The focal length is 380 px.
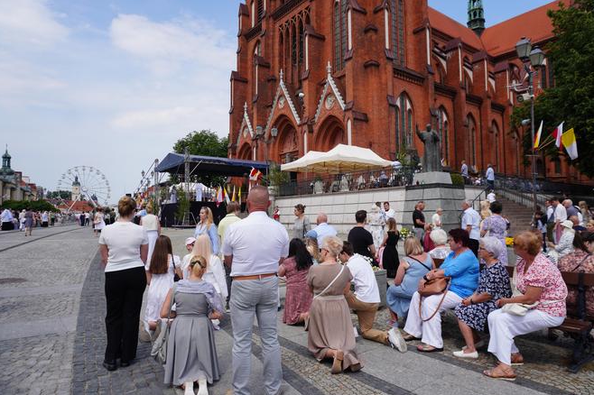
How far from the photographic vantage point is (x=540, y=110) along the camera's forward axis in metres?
24.9

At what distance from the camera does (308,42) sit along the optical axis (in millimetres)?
28389

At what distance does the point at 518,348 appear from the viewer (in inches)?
182

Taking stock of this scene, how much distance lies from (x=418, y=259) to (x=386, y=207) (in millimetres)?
7937

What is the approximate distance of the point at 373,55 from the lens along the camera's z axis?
25.6 meters

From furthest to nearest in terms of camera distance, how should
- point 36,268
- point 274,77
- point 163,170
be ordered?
1. point 274,77
2. point 163,170
3. point 36,268

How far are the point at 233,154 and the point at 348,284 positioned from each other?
33.3m

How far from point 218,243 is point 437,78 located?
110 feet

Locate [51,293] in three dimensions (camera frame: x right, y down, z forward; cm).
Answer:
(-502, 197, 784)

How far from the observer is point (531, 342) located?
4.83 meters

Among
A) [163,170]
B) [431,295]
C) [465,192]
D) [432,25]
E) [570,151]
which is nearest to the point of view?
[431,295]

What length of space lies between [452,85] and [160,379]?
35.7 meters

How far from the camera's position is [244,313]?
3247 mm

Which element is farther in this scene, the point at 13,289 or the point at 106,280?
the point at 13,289

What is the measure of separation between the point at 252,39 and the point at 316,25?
10025 mm

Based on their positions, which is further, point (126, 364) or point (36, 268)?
point (36, 268)

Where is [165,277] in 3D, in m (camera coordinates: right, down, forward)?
(-1.71, 1.04, 4.99)

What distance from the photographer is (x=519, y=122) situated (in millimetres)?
26316

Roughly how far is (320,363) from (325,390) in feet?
2.16

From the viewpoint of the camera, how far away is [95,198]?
4791cm

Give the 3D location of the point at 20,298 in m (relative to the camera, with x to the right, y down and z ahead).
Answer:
(-5.39, 1.96, 7.45)

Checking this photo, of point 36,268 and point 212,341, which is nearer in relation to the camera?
point 212,341

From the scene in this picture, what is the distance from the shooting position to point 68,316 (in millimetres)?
6139
